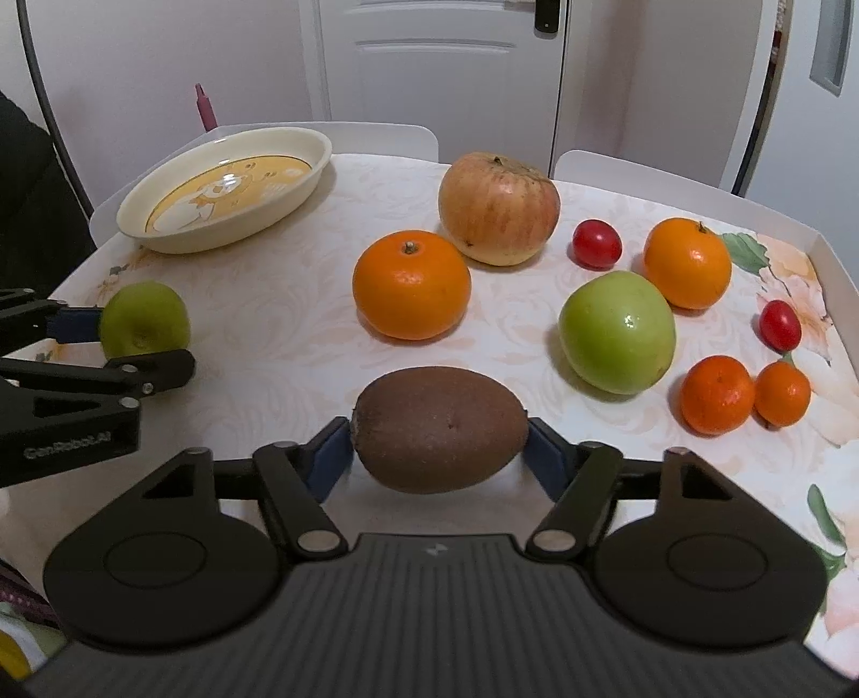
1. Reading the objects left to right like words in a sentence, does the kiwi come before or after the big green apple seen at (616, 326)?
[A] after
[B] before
B
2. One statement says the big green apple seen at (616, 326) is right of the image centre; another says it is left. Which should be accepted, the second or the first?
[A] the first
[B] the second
A
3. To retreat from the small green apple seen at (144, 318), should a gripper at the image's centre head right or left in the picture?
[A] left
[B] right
B
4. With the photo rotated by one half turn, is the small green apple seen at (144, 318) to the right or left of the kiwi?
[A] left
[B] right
B
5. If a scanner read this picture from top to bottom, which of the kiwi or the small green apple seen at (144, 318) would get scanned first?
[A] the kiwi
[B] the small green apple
B
